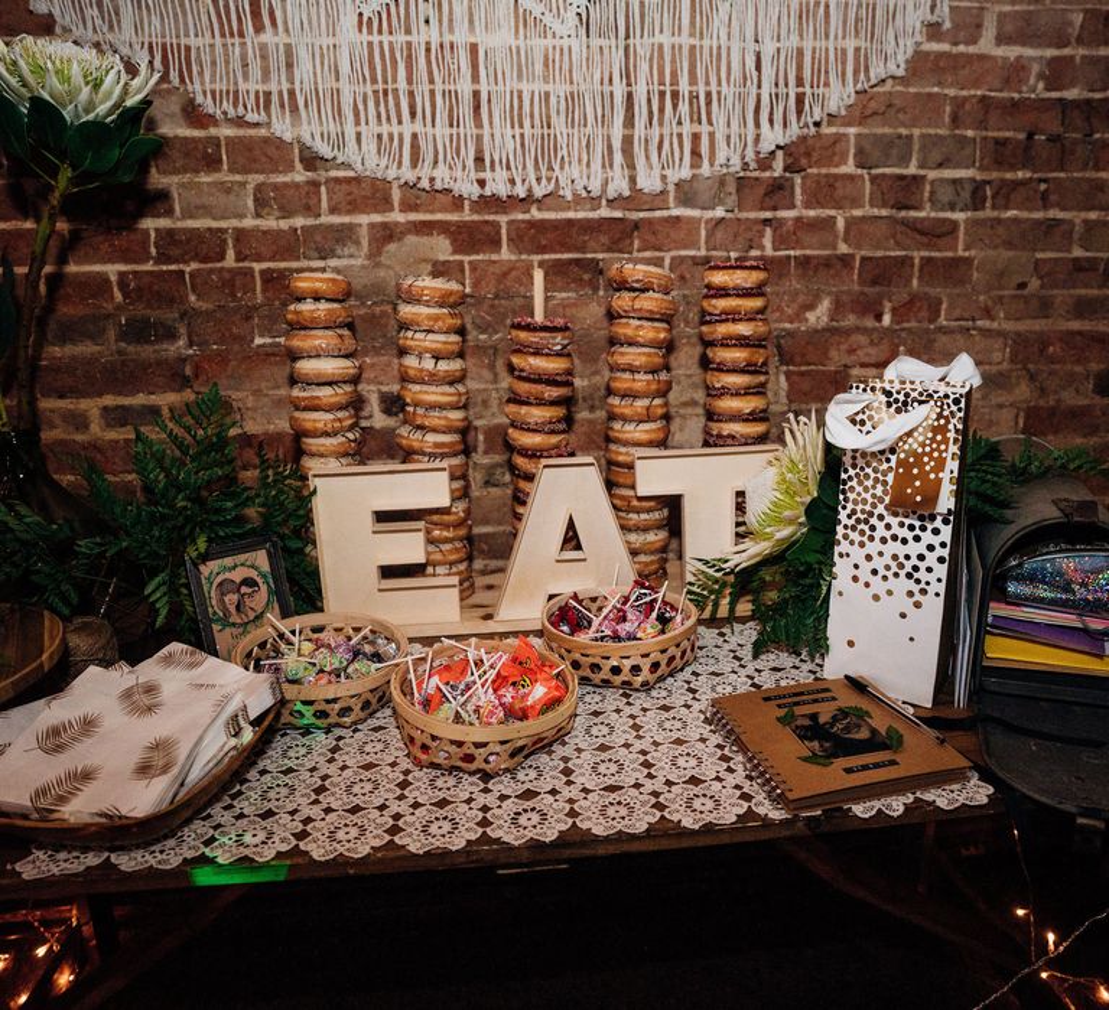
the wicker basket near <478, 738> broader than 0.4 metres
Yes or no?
no

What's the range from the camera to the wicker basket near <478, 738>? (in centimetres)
112.0 centimetres

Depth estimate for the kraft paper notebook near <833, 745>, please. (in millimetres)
1174 millimetres

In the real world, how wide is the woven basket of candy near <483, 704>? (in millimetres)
191 millimetres

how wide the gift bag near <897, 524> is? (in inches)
5.4 inches

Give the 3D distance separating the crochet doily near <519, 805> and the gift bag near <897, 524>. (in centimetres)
52.4 centimetres

